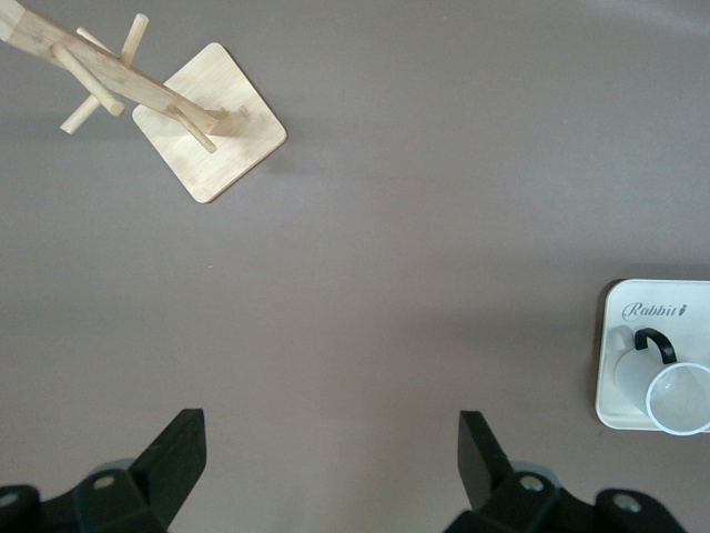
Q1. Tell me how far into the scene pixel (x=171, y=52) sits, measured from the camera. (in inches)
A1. 23.3 inches, roughly.

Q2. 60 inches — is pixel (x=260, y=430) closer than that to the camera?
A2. yes

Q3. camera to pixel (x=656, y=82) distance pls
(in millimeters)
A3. Somewhere near 568 millimeters.

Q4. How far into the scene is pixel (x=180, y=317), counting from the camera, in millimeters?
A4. Pixel (x=180, y=317) sits about 639 millimeters away.

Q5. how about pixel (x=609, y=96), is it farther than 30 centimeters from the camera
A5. yes

